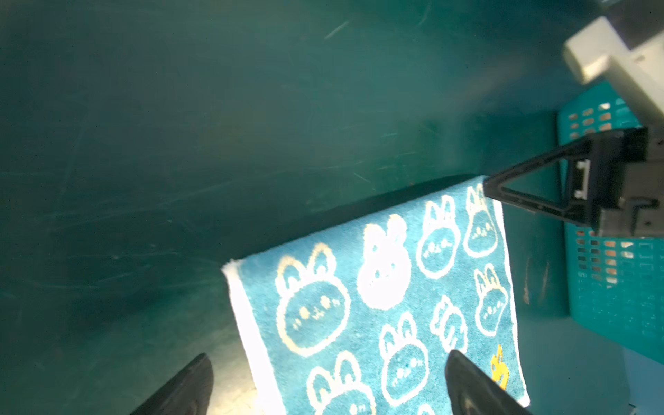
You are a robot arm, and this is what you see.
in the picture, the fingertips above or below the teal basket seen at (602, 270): below
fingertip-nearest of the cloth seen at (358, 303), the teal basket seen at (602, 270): the cloth
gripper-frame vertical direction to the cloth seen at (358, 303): down
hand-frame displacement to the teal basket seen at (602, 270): 33.1 cm to the right, 9.0 cm down, 15.5 cm forward
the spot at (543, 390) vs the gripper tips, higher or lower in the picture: lower
